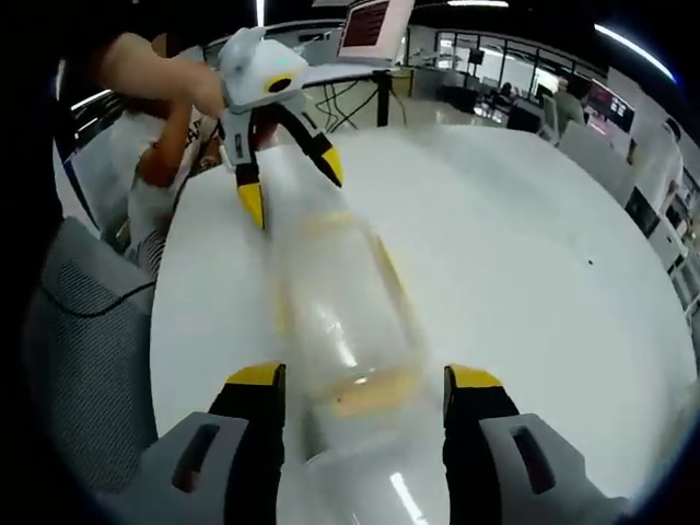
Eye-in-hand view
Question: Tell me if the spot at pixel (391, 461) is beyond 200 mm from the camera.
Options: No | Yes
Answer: No

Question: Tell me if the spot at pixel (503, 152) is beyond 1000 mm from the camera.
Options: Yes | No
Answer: No

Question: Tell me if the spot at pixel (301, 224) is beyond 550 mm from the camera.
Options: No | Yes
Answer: No

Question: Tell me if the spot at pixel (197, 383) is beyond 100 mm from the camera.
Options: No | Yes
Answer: Yes

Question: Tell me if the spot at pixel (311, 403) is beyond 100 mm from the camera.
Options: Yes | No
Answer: Yes

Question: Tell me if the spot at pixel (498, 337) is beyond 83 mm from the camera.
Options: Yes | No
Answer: Yes

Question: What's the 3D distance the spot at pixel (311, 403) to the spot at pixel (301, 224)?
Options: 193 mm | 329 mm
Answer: 193 mm

